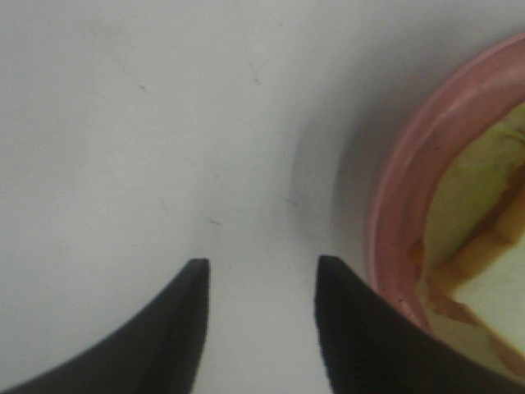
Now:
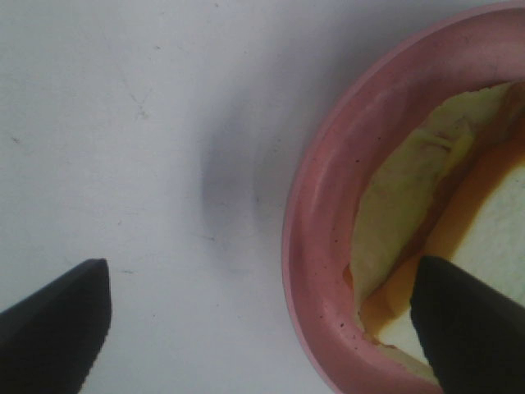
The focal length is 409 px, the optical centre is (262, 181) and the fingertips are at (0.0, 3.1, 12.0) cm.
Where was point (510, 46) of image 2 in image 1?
out of view
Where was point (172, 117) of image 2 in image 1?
[281, 88]
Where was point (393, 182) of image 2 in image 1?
[472, 167]
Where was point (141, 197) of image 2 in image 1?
[241, 156]
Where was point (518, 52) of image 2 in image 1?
out of view
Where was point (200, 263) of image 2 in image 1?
[280, 224]
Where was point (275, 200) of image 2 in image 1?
[357, 175]
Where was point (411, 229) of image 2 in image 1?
[484, 209]
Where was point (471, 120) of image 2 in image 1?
out of view
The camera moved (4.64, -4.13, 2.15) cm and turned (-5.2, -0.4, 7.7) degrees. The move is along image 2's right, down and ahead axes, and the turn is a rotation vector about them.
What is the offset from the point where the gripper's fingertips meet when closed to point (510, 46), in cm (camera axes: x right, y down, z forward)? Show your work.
Same point in image 1: out of view, so can't triangulate
Depth ≈ 19.1 cm
Right of the camera = (x - centre x) * depth / focal length = (510 - 262) * 19.1 / 409 = 11.6 cm
Down from the camera = (y - centre y) * depth / focal length = (46 - 181) * 19.1 / 409 = -6.3 cm
From the fingertips = (right, down, depth) - fingertips = (11.6, -6.3, 19.1) - (0.0, 3.1, 12.0) = (11.6, -9.4, 7.1) cm
Between the fingers? no
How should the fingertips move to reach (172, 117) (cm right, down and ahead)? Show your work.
Same point in image 1: (281, 88)
Lens distortion: small
With the camera's turn undone = (281, 88) rotated by (5.2, 0.4, -7.7) degrees = (269, 46)
Disparity in x = 269 - 172 = 97 px
Pixels from centre = 269 - 262 = 7 px
Depth = (focal length * move right - pixels from centre * move ahead) / disparity = (409 * 4.64 - 7 * 2.15) / 97 = (1897.76 - 15.05) / 97 = 1882.71 / 97 = 19.4 cm
Right of the camera = (x - centre x) * depth / focal length = (172 - 262) * 19.4 / 409 = -4.3 cm
Down from the camera = (y - centre y) * depth / focal length = (117 - 181) * 19.4 / 409 = -3.0 cm
From the fingertips = (right, down, depth) - fingertips = (-4.3, -3.0, 19.4) - (0.0, 3.1, 12.0) = (-4.3, -6.1, 7.4) cm
Between the fingers? no
